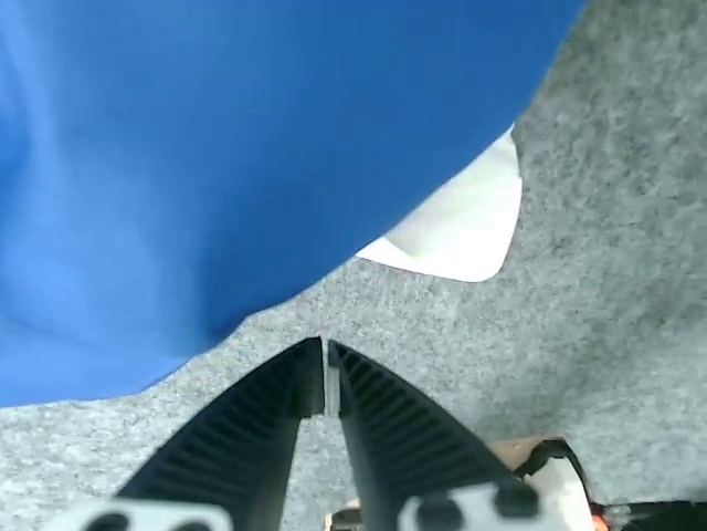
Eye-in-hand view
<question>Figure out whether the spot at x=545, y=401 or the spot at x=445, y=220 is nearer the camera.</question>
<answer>spot at x=445, y=220</answer>
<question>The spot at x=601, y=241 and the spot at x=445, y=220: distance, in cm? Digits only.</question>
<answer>8.2</answer>
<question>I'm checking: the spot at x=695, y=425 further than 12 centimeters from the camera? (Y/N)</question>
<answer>Y.</answer>
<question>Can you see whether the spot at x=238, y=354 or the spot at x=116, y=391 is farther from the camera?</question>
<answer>spot at x=238, y=354</answer>
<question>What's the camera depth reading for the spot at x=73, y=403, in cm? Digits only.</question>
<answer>19.9</answer>
